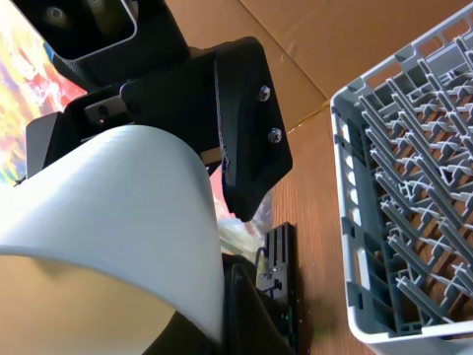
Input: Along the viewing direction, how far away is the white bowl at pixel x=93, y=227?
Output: 66 mm
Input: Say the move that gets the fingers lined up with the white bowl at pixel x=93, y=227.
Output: left by 25 mm, up by 34 mm
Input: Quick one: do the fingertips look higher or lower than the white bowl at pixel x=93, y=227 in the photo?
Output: lower
